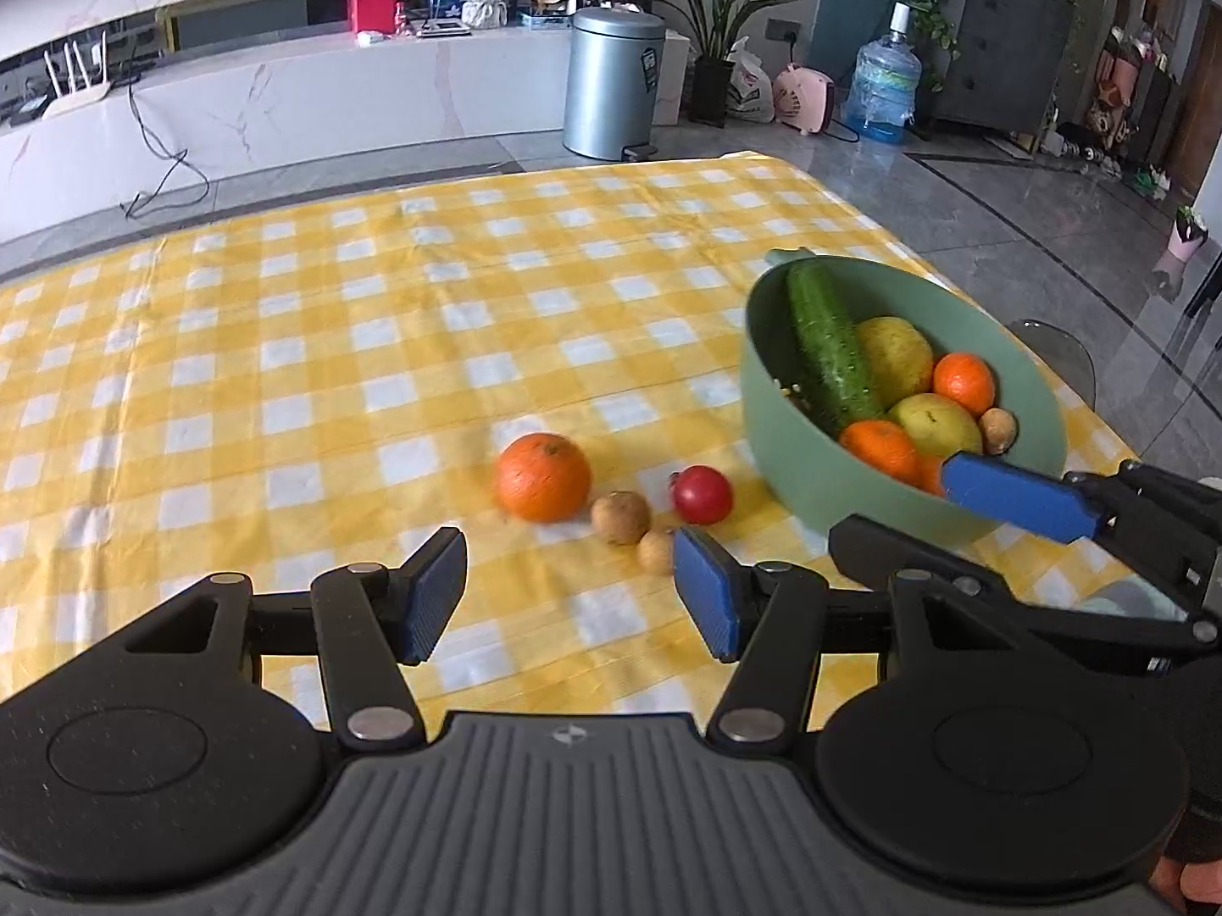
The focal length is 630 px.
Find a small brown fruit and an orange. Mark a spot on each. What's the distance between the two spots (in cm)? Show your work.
Small brown fruit: pixel (619, 518), depth ≈ 28.6 cm
Orange: pixel (544, 475), depth ≈ 28.9 cm
Offset across the image ≈ 3.9 cm
Depth offset = 28.9 - 28.6 = 0.3 cm
Straight-line distance = sqrt(offset across the image^2 + depth offset^2) = sqrt(3.9^2 + 0.3^2) = 3.9 cm
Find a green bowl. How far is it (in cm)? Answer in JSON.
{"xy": [812, 475], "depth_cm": 26.7}
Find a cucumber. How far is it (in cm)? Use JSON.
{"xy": [835, 364], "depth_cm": 31.1}
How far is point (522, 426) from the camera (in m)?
0.35
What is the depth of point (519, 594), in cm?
27.5
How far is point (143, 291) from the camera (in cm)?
41.8
